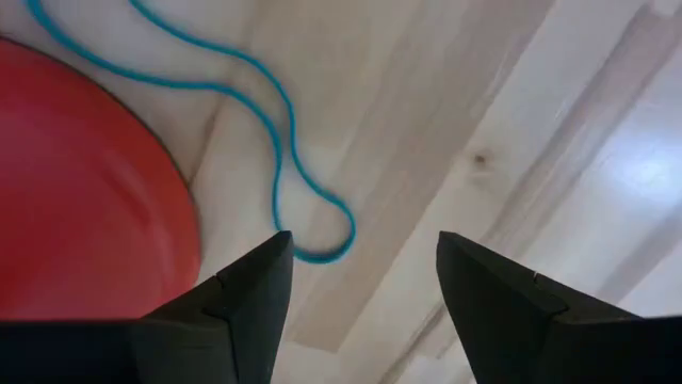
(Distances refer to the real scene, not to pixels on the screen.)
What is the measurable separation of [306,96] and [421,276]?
100mm

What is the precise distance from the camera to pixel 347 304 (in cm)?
17.0

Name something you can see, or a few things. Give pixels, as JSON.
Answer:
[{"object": "blue band", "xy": [279, 160]}]

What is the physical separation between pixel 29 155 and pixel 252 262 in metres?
0.08

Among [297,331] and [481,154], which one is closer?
[481,154]

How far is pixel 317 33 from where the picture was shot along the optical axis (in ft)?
0.39

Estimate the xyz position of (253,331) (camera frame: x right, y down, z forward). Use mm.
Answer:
(-17, 28, 69)

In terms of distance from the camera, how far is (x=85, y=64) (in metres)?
0.12

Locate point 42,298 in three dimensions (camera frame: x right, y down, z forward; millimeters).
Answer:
(-105, 38, 122)

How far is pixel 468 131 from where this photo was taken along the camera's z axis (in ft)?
0.45

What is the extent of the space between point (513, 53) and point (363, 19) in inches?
2.22

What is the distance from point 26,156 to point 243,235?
0.08 meters

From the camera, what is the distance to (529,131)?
14.0 cm

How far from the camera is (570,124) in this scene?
140mm

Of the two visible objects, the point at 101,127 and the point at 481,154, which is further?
the point at 481,154

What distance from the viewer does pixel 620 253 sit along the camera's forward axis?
17.2 centimetres

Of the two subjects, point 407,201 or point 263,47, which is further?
point 407,201

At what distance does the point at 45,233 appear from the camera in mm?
112
